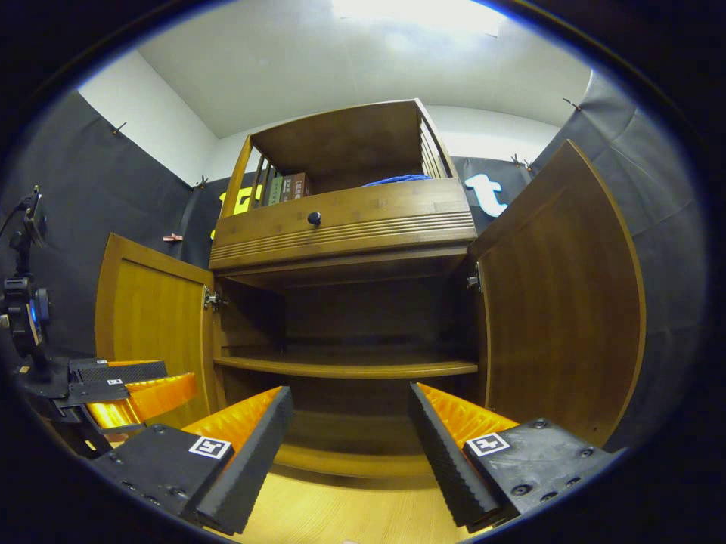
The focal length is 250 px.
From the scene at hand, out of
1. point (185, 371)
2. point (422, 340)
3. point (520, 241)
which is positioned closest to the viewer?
point (520, 241)

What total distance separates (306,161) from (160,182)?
33.55 inches

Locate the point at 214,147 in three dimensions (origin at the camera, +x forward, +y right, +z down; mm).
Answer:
(1765, -1430, -1413)

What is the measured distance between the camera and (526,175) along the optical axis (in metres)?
1.01

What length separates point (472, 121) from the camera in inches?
62.95

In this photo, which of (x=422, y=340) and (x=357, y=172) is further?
(x=357, y=172)

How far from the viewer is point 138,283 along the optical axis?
0.28 m

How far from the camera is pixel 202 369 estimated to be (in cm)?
39.8

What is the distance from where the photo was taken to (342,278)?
1.958 feet

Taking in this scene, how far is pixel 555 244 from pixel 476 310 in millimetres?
229

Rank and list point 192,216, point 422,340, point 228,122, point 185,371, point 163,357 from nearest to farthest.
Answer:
point 163,357, point 185,371, point 422,340, point 192,216, point 228,122

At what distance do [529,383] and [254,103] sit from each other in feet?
8.31

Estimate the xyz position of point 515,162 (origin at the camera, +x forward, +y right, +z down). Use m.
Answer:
(1.056, 0.879, -0.707)

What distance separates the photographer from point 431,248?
1.329ft

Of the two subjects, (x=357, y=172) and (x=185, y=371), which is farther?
(x=357, y=172)

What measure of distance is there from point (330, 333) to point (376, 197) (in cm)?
52.4

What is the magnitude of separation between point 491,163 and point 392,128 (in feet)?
2.39

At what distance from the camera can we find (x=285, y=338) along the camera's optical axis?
78.7cm

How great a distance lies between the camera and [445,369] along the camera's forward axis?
341 millimetres

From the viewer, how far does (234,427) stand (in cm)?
7.9

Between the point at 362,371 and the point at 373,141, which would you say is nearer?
the point at 362,371

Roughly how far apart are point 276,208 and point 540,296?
511mm

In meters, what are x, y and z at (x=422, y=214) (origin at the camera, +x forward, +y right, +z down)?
(0.417, 0.108, -0.118)
